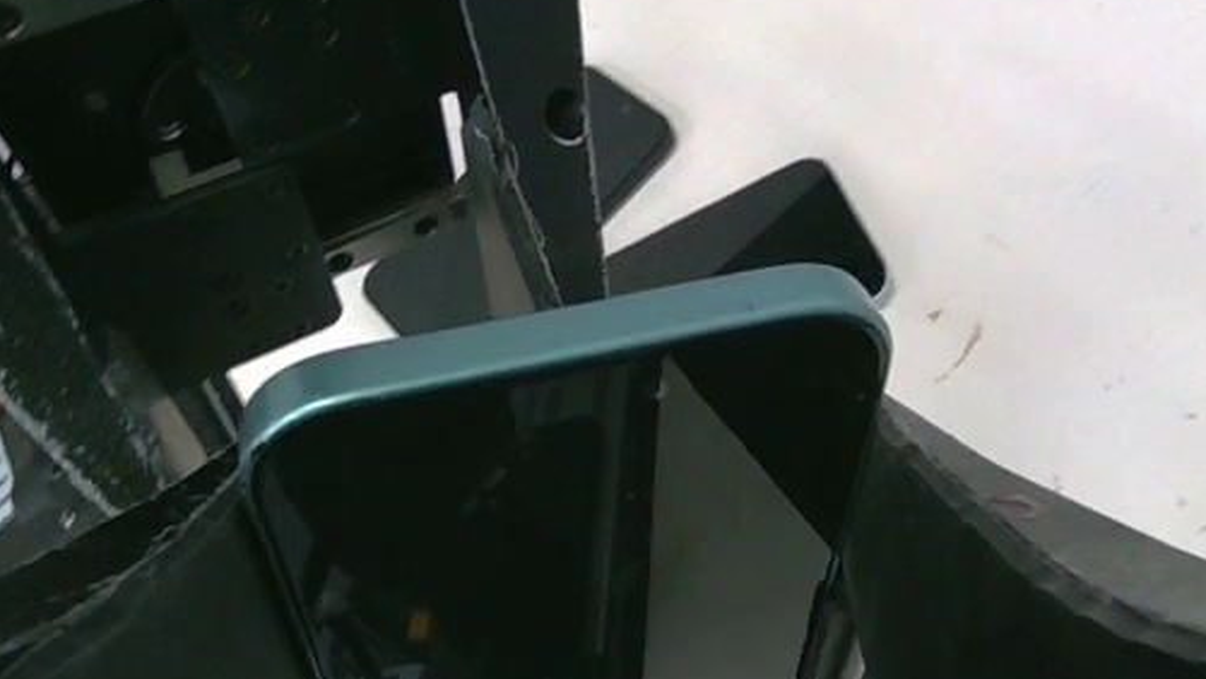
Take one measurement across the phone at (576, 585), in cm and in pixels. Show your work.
True size: about 6.5 cm
Edges: (300, 638), (835, 536)
Apparent size = sqrt((835 - 300)^2 + (638 - 536)^2) = 545 px
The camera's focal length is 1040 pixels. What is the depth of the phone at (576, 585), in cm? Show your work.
Distance from the camera = focal length * true size / apparent size = 1040 * 6.5 / 545 = 12.4 cm
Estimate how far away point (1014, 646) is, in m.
0.086
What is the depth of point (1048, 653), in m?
0.080
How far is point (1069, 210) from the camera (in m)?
0.375
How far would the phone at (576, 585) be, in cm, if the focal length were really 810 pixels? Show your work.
Distance from the camera = focal length * true size / apparent size = 810 * 6.5 / 545 = 9.7 cm
